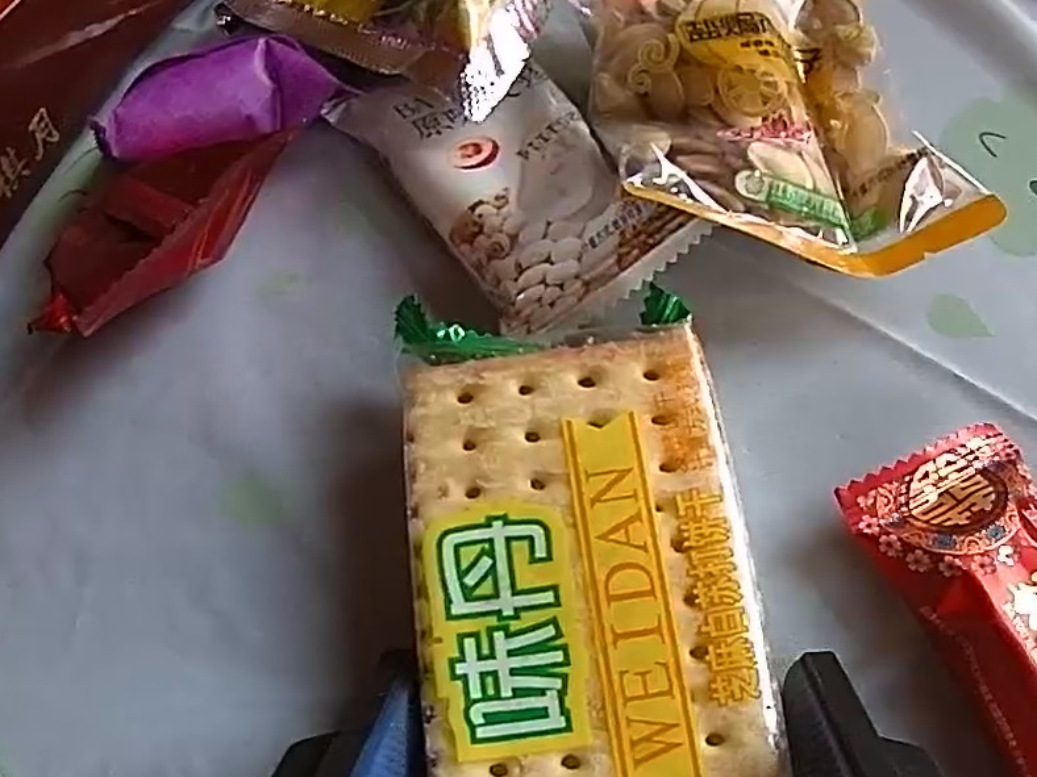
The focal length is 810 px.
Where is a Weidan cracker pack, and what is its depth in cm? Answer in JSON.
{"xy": [599, 643], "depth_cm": 10.6}
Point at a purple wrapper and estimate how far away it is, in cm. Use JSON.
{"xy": [215, 105], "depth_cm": 14.6}
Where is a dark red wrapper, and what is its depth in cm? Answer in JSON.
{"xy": [149, 235], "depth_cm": 12.7}
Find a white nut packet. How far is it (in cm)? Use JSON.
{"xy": [531, 197], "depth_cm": 14.4}
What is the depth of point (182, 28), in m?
0.199
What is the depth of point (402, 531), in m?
0.132
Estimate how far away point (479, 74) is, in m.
0.148
